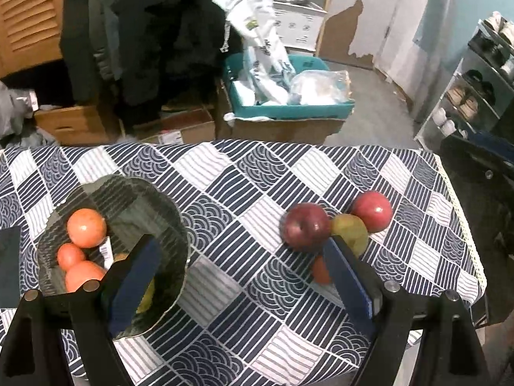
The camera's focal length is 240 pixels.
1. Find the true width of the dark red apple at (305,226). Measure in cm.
About 7.2 cm.
